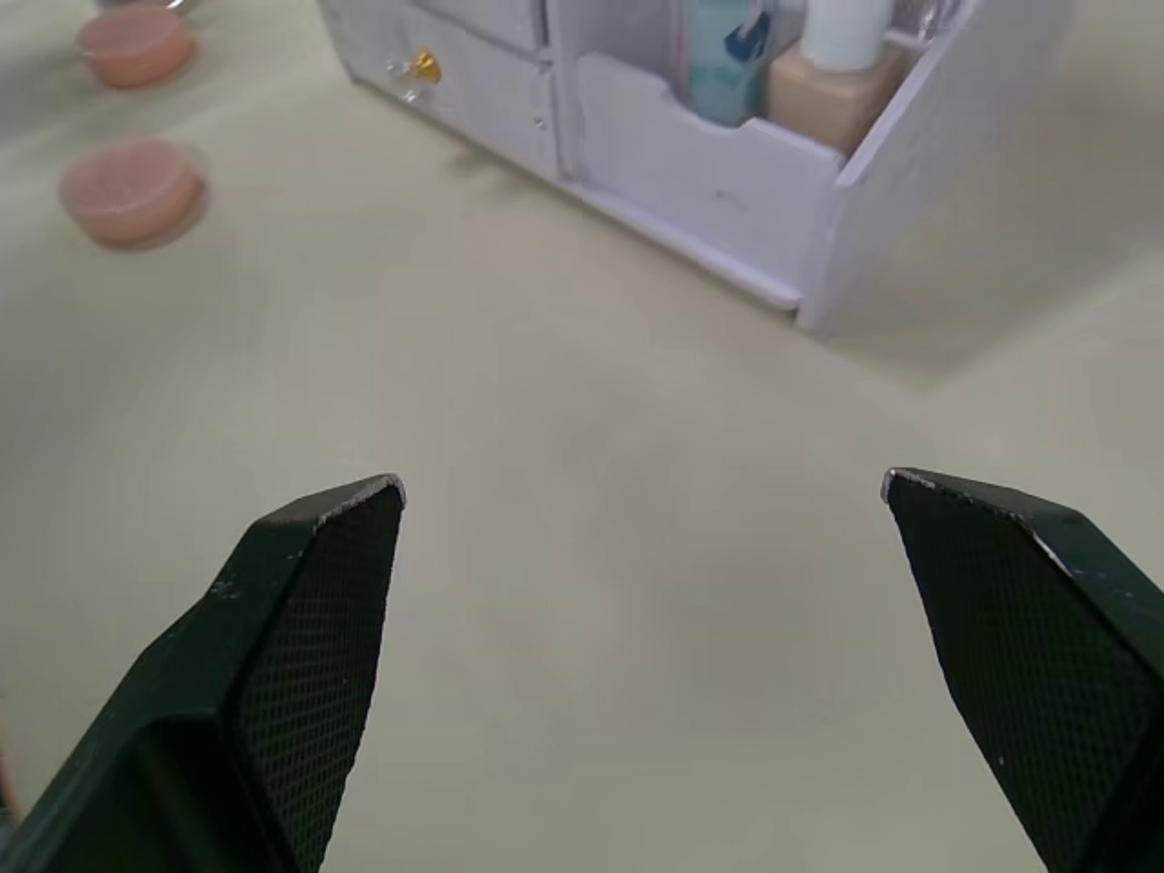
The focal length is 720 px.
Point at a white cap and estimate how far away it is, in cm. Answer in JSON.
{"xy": [842, 40], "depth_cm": 20.1}
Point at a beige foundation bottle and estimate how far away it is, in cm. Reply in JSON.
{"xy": [833, 82], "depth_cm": 20.8}
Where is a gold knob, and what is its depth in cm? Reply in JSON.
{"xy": [426, 68], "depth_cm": 30.0}
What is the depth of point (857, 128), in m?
0.216
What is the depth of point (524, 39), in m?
0.246
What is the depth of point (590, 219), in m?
0.289
